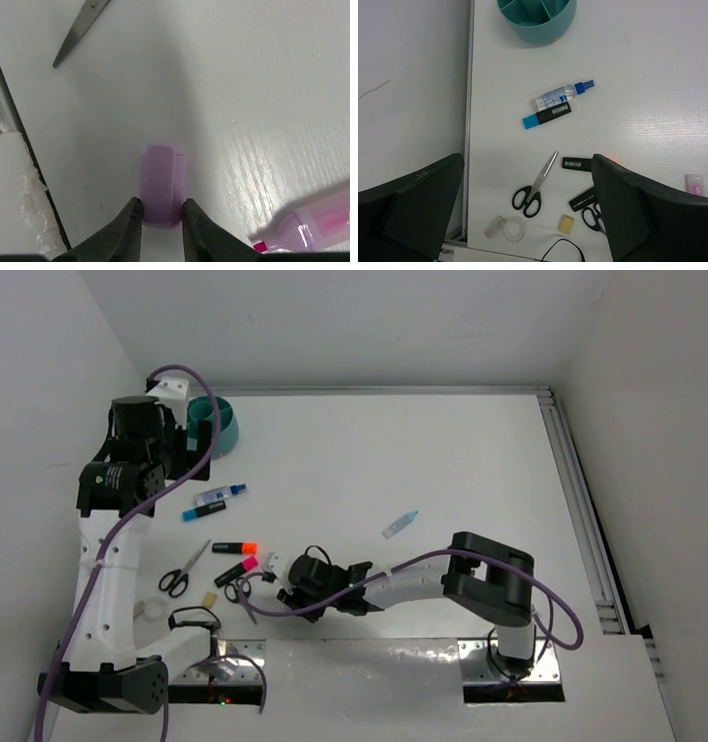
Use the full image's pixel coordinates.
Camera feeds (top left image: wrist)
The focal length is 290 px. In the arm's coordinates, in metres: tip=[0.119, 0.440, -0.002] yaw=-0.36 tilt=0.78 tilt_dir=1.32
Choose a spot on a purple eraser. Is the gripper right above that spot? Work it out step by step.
Purple eraser: pixel (164, 194)
Going straight down, the gripper lands at: (162, 205)
Error right in the picture ~ 0.002 m
Error up in the picture ~ 0.006 m
Picture right, in the arm's axes = (cos(yaw), sin(yaw)) = (cos(-0.36), sin(-0.36)) = (0.936, -0.352)
Picture up, in the arm's axes = (-sin(yaw), cos(yaw)) = (0.352, 0.936)
Move = error right * picture right + error up * picture up = 0.002 * (0.936, -0.352) + 0.006 * (0.352, 0.936) = (0.004, 0.005) m
New position = tip + move = (0.119, 0.440) + (0.004, 0.005) = (0.123, 0.445) m
Distance to move = sqrt(0.004**2 + 0.005**2) = 0.006 m
Lined up (within 0.02 m)? 0.006 < 0.02, so yes
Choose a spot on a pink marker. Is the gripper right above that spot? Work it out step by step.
Pink marker: pixel (348, 213)
Going straight down, the gripper lands at: (162, 205)
Error right in the picture ~ 0.092 m
Error up in the picture ~ -0.004 m
Picture right, in the arm's axes = (cos(yaw), sin(yaw)) = (cos(-0.36), sin(-0.36)) = (0.936, -0.352)
Picture up, in the arm's axes = (-sin(yaw), cos(yaw)) = (0.352, 0.936)
Move = error right * picture right + error up * picture up = 0.092 * (0.936, -0.352) + (-0.004) * (0.352, 0.936) = (0.085, -0.036) m
New position = tip + move = (0.119, 0.440) + (0.085, -0.036) = (0.204, 0.404) m
Distance to move = sqrt(0.085**2 + (-0.036)**2) = 0.092 m
Lined up (within 0.02 m)? 0.092 >= 0.02, so no
